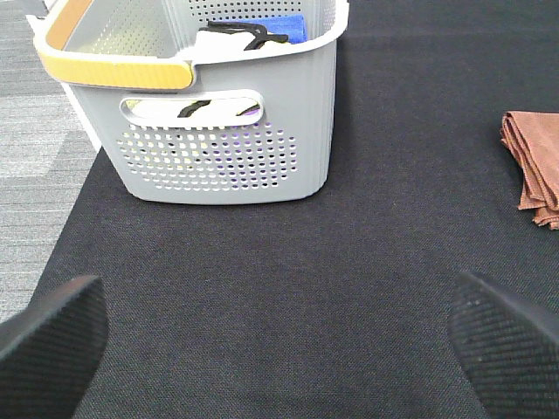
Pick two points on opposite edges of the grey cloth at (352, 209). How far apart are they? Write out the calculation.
Actual size ~ 46.7 cm
Opposite edges: (73, 209), (516, 209)
Apparent size = 516 - 73 = 443 px
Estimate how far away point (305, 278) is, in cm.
40.0
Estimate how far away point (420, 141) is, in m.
0.507
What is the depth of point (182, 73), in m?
0.316
